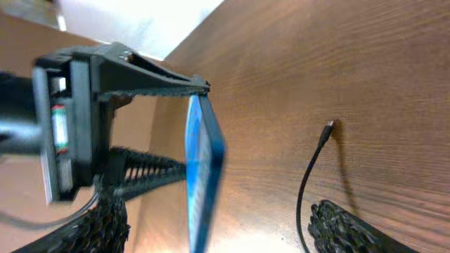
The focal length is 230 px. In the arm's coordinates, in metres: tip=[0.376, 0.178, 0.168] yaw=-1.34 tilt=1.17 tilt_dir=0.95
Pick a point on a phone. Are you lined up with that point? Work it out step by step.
Phone: at (204, 169)
Spot straight below the gripper: (405, 208)
Error right in the image: about -0.014 m
Error up in the image: about 0.018 m
Image right, in the arm's axes = (cos(yaw), sin(yaw)) = (cos(-1.34), sin(-1.34)) = (0.229, -0.973)
Image up, in the arm's axes = (-sin(yaw), cos(yaw)) = (0.973, 0.229)
Move = error right * image right + error up * image up = -0.014 * (0.229, -0.973) + 0.018 * (0.973, 0.229) = (0.014, 0.018) m
Goal = tip + move = (0.376, 0.178) + (0.014, 0.018) = (0.390, 0.196) m
Distance to move = sqrt(0.014^2 + 0.018^2) = 0.023 m
Lined up (within 0.02 m)? 0.023 >= 0.02, so no
